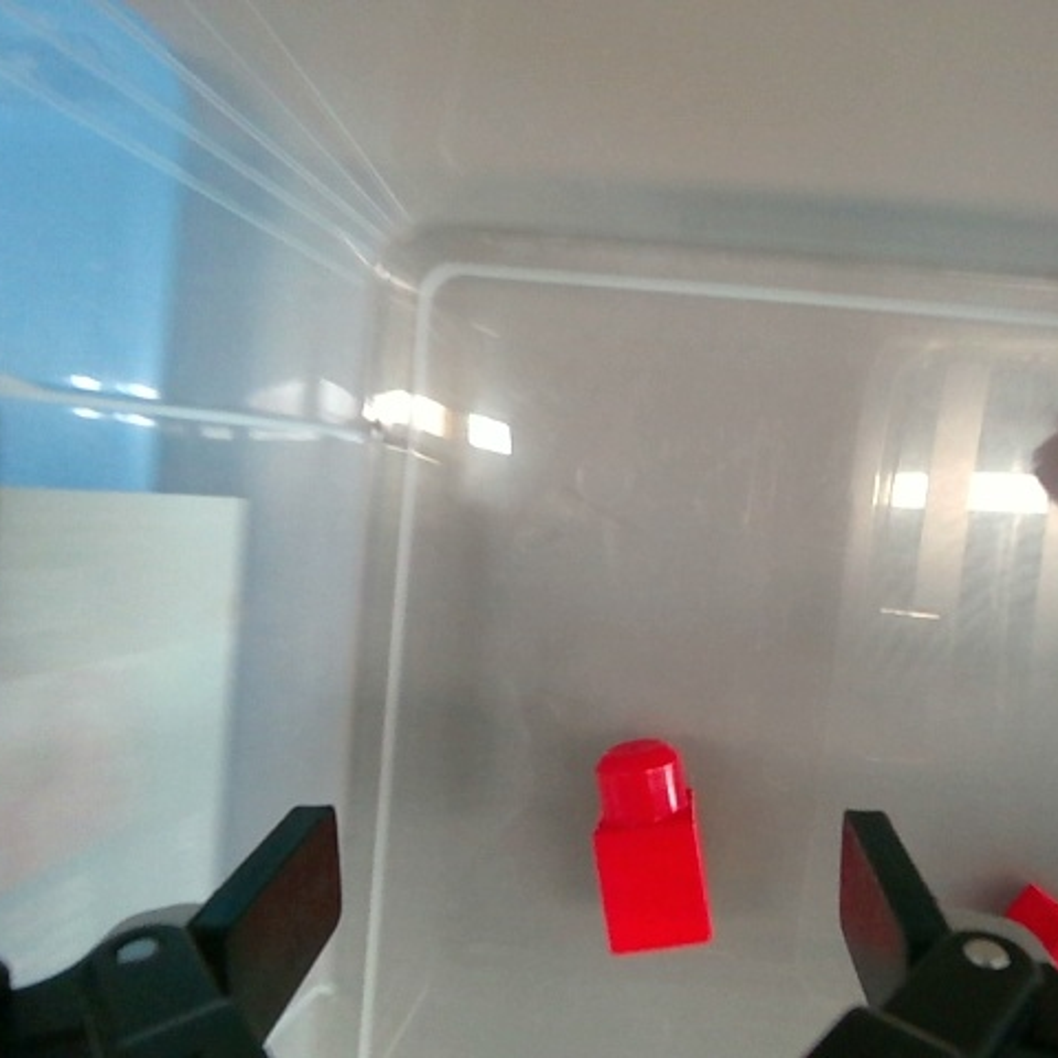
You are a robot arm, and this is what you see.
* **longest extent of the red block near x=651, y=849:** 62 millimetres
